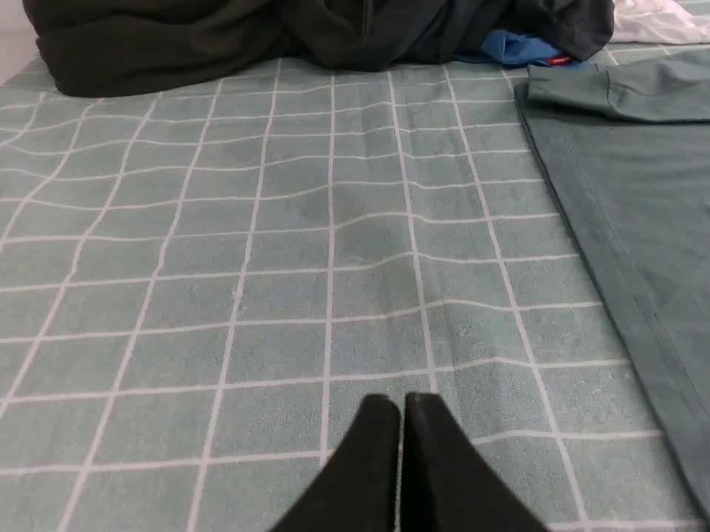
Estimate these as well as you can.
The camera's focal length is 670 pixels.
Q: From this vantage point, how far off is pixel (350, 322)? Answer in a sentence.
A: I'd say 33.1 cm.
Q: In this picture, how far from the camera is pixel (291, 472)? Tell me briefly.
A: Approximately 26.6 cm.
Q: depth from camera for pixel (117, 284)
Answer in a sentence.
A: That's 36.9 cm.
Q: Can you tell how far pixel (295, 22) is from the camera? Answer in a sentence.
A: The depth is 57.0 cm.
